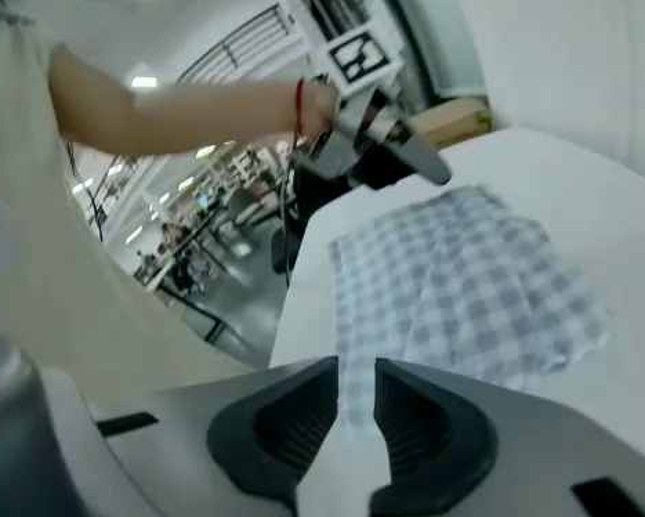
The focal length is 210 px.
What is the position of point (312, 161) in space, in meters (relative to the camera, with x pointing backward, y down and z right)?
(-0.225, -0.110, -0.013)

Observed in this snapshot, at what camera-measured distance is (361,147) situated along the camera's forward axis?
0.21 metres

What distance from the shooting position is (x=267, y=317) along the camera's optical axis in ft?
6.09

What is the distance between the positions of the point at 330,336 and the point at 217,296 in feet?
9.81

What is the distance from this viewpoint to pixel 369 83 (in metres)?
0.16

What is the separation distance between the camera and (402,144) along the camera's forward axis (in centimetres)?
18.8

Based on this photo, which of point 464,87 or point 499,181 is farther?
point 464,87

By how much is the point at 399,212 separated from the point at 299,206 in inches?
32.11

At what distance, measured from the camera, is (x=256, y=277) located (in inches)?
99.91

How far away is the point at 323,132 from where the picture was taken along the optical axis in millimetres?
212

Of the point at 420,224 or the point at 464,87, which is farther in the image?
the point at 464,87

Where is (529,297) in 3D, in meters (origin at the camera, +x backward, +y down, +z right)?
(-0.128, 0.036, 0.179)

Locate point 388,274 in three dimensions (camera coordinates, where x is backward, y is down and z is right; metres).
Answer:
(-0.252, 0.020, 0.083)

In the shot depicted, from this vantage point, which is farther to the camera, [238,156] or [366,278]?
[238,156]

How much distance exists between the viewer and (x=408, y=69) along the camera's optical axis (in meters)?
1.13

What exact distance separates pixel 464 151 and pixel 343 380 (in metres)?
0.51

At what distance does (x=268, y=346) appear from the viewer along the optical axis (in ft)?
5.20

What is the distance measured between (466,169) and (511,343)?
1.129 feet

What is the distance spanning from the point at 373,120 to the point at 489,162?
0.949 feet

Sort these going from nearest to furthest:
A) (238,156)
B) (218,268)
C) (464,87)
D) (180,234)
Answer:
(464,87) → (180,234) → (218,268) → (238,156)

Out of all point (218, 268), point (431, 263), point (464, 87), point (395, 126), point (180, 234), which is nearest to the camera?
point (395, 126)

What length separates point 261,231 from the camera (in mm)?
3642

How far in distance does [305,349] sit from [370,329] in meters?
0.09
